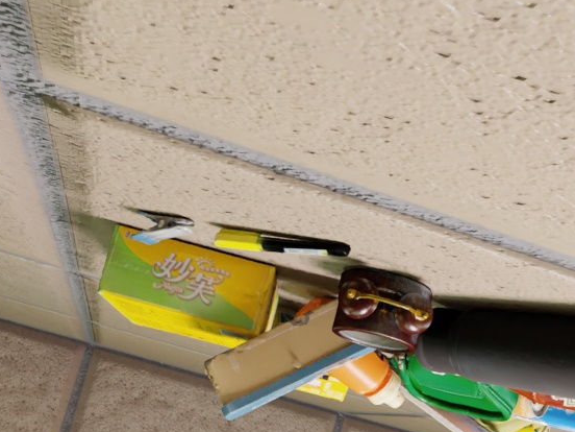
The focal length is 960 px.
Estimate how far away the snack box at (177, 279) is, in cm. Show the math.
Edge pixels: (102, 269), (276, 315)
True size ~ 18.5 cm
Apparent size = sqrt((276 - 102)**2 + (315 - 269)**2) = 180 px
Distance = focal length * true size / apparent size = 960 * 18.5 / 180 = 98.7 cm
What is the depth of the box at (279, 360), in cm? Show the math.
Edge pixels: (225, 418), (372, 348)
True size ~ 15.4 cm
Apparent size = sqrt((372 - 225)**2 + (418 - 348)**2) = 163 px
Distance = focal length * true size / apparent size = 960 * 15.4 / 163 = 90.7 cm
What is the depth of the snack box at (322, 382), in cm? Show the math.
Edge pixels: (318, 297), (341, 402)
True size ~ 12.2 cm
Apparent size = sqrt((341 - 318)**2 + (402 - 297)**2) = 107 px
Distance = focal length * true size / apparent size = 960 * 12.2 / 107 = 109.5 cm
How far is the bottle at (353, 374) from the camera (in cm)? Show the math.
Edge pixels: (306, 303), (398, 408)
True size ~ 14.7 cm
Apparent size = sqrt((398 - 306)**2 + (408 - 303)**2) = 140 px
Distance = focal length * true size / apparent size = 960 * 14.7 / 140 = 100.8 cm
